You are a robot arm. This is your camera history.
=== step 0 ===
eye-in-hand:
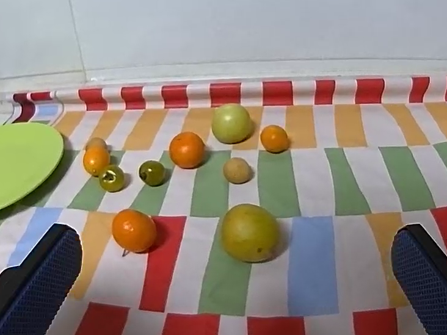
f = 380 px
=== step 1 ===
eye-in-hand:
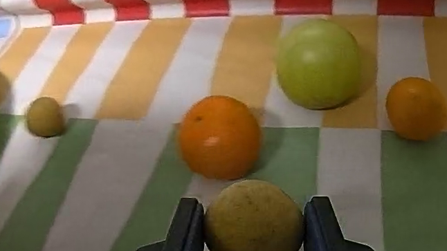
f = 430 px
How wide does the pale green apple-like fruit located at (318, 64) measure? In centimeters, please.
5.0 centimeters
